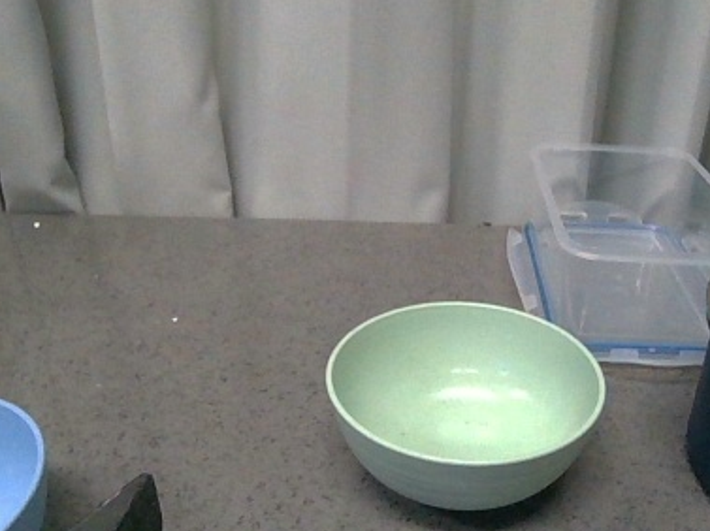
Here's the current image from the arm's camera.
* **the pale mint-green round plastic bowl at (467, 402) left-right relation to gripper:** right
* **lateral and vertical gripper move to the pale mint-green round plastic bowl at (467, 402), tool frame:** 3.5 centimeters right, 18.5 centimeters down
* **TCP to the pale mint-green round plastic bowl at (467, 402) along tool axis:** 27.8 centimeters
